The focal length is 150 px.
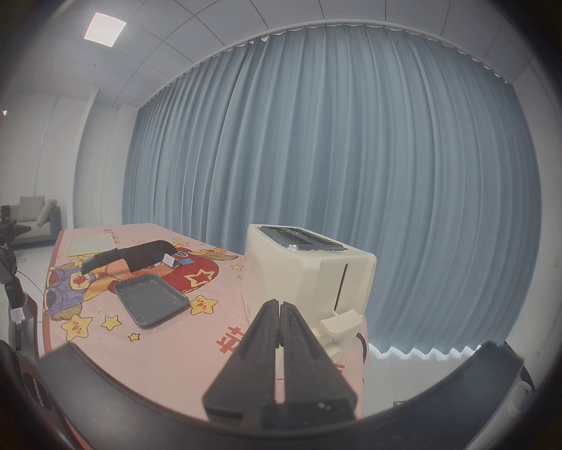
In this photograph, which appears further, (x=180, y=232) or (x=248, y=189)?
(x=180, y=232)

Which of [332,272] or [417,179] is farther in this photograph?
[417,179]

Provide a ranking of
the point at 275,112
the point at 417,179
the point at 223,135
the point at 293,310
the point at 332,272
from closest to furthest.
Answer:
1. the point at 293,310
2. the point at 332,272
3. the point at 417,179
4. the point at 275,112
5. the point at 223,135

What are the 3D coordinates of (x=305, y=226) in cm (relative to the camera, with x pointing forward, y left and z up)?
(93.3, -15.0, -1.2)

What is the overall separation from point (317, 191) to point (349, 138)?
0.384m

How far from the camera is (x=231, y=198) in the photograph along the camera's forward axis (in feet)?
3.754

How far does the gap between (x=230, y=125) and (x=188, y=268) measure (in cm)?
123.1

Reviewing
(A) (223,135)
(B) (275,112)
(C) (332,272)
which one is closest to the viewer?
(C) (332,272)

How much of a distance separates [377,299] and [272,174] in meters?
1.094

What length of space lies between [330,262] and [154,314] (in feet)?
0.923

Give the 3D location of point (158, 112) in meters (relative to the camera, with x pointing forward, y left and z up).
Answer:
(1.711, 2.028, 1.855)

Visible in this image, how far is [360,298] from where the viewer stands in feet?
0.521

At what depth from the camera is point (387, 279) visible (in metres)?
0.785

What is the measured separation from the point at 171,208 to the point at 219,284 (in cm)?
165.3

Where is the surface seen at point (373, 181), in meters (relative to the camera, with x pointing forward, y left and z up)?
(0.792, -0.545, 0.252)

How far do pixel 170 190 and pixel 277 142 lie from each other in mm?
1374

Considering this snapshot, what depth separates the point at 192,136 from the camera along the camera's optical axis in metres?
1.306

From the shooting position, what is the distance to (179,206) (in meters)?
1.453

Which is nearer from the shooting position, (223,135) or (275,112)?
(275,112)

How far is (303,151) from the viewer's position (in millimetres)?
945

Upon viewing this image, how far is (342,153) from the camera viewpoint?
84.0cm

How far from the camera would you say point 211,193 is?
1186 millimetres

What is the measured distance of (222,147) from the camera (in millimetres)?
1142
